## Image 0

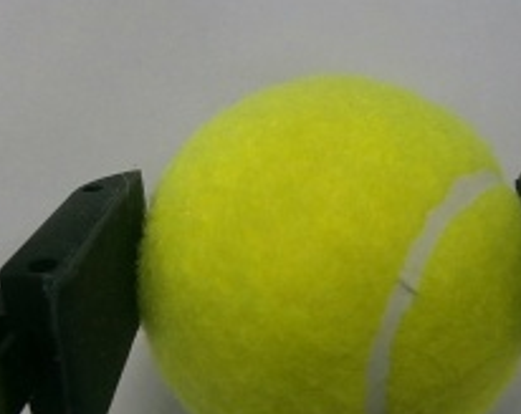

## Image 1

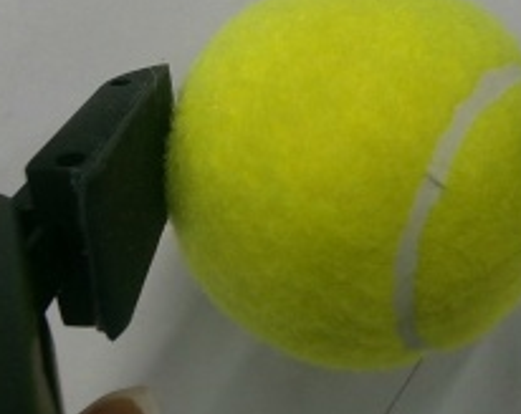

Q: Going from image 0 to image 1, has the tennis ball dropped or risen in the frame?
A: Risen.
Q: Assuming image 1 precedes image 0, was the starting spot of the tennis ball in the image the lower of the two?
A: No.
